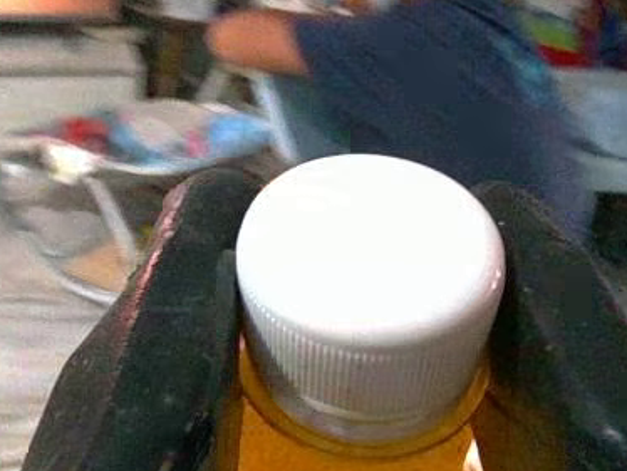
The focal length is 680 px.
Range to the spot at (x=356, y=341)? Answer in a sentence.
The depth is 2.5 inches.
Tell me the distance between the white ribbed cap at (x=367, y=275) and the spot at (x=424, y=393). Tell me briefly.
Roughly 0.5 inches in a straight line.
Let me know the depth of the white ribbed cap at (x=367, y=275). Tell me briefly.
2.6 inches.
Quick check: how far is the spot at (x=356, y=341) from the spot at (x=336, y=37)? Tell me briefly.
Roughly 32.9 inches.
What's the distance from my viewpoint to the spot at (x=336, y=37)? Tell me briefly.
About 33.7 inches.
How far off is the spot at (x=248, y=414) from whoever took this picture? Tell me briefly.
Somewhere near 2.9 inches.
Find the distance between the spot at (x=312, y=195) and the camera. Tell me briefly.
Looks like 2.9 inches.
How far is the spot at (x=424, y=393) from where the picture was taken? Tell me briefly.
Depth: 2.7 inches.
